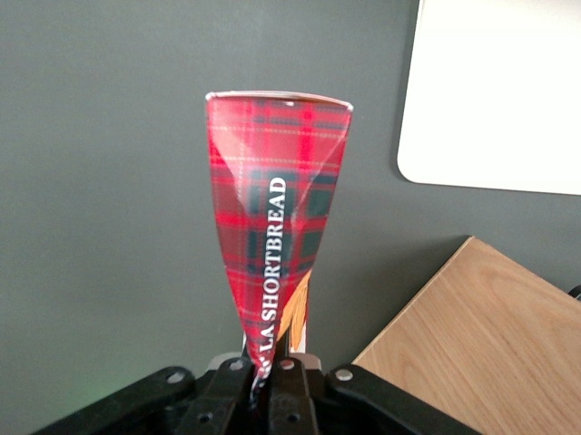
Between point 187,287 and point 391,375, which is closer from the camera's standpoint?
point 391,375

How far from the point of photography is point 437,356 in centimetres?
43.4

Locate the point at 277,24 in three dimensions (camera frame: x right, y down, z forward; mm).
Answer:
(-21, -261, 460)

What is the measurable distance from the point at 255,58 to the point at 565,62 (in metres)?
0.406

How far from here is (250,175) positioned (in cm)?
10.1

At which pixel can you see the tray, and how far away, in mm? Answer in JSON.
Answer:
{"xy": [495, 100], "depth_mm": 473}

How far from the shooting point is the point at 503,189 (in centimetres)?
50.7

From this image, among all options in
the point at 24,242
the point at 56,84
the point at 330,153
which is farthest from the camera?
the point at 24,242

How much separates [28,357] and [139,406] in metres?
0.701

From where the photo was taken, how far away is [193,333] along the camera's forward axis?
0.593 metres

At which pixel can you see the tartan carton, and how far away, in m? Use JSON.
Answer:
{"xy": [272, 217], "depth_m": 0.103}

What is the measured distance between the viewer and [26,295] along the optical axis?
586 mm

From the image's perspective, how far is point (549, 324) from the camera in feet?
1.106

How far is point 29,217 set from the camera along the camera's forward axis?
0.548 meters

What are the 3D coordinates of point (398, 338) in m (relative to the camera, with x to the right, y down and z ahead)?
(0.155, 0.172, 0.519)

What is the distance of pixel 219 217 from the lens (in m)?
0.107

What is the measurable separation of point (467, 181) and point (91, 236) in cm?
57.7

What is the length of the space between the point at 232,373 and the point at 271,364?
0.013 meters

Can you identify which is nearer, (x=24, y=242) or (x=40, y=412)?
(x=24, y=242)
